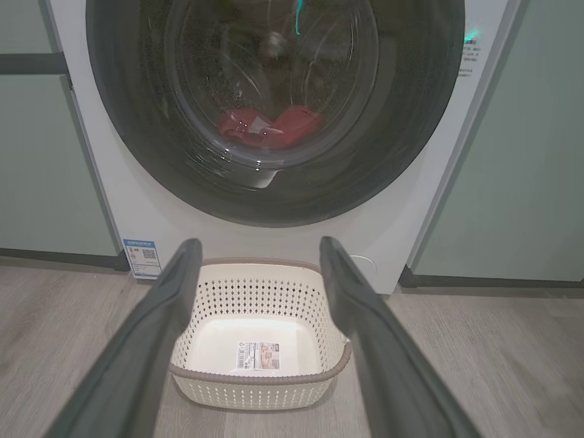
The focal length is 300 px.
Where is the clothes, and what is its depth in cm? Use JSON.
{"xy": [270, 126], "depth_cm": 58.7}
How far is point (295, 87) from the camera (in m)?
0.520
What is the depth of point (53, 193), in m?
0.611
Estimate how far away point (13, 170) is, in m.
0.584
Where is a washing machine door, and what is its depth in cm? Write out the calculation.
Location: (404, 158)
Endpoints: (107, 113), (443, 113)
Span in the image = 443 − 107 = 336 px
Physical span ≈ 49.9 cm
Depth = focal length × physical span ÷ span in the image = 300 × 49.9 ÷ 336 = 44.6 cm
